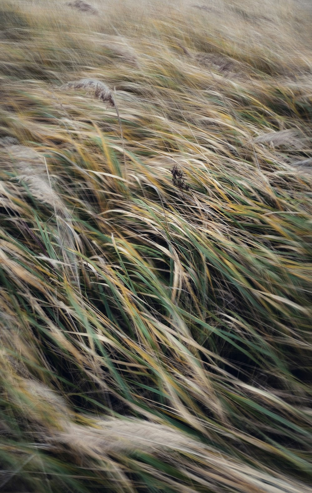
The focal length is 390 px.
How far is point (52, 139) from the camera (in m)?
1.979
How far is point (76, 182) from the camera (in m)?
1.759
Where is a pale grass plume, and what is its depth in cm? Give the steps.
Location: (282, 138)
Edge pixels: (254, 139), (304, 138)
Apparent size = √((304 - 254)² + (139 - 138)²) = 50 px
Physical size ≈ 25.0 cm
Distance = focal length · physical size / apparent size = 390 · 25.0 / 50 = 195.0 cm
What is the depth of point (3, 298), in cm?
136.7
